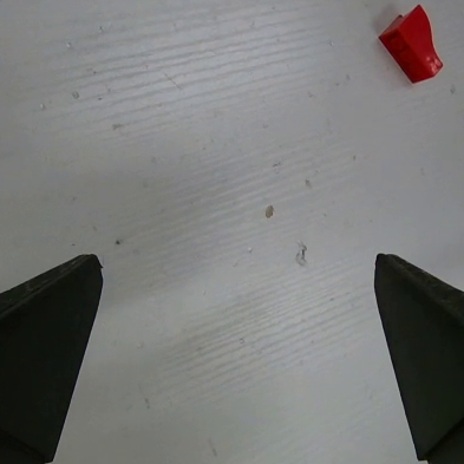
Which way should the camera pan to bring the red lego @ (407, 39) to the centre of the view, left or right?
1: left
2: right
2
Turning the photo 90 degrees so its left edge becomes the bottom, would the red lego @ (407, 39) be below or above the gripper?
1: above
2: below
1
